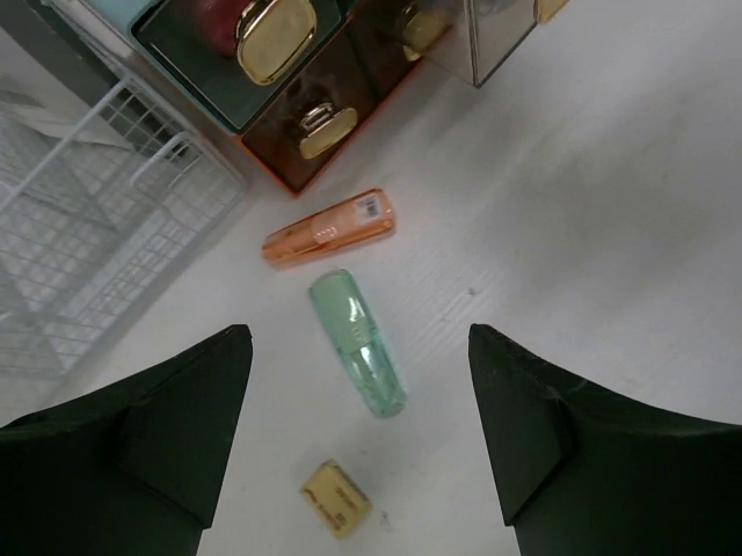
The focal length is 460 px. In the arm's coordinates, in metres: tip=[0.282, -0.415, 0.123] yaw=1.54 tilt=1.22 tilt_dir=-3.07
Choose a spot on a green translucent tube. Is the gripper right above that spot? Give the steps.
Green translucent tube: at (341, 307)
Going straight down, the gripper lands at: (417, 372)
Offset right in the image ≈ -0.040 m
Offset up in the image ≈ 0.037 m
Image right, in the arm's axes = (cos(yaw), sin(yaw)) = (cos(1.54), sin(1.54)) = (0.031, 1.000)
Image up, in the arm's axes = (-sin(yaw), cos(yaw)) = (-1.000, 0.031)
Move = offset right × image right + offset up × image up = -0.040 × (0.031, 1.000) + 0.037 × (-1.000, 0.031) = (-0.038, -0.039) m
Goal = tip + move = (0.282, -0.415) + (-0.038, -0.039) = (0.244, -0.454) m
Length of the move = √((-0.038)² + (-0.039)²) = 0.054 m
Lined up (within 0.02 m)? 0.054 ≥ 0.02, so no
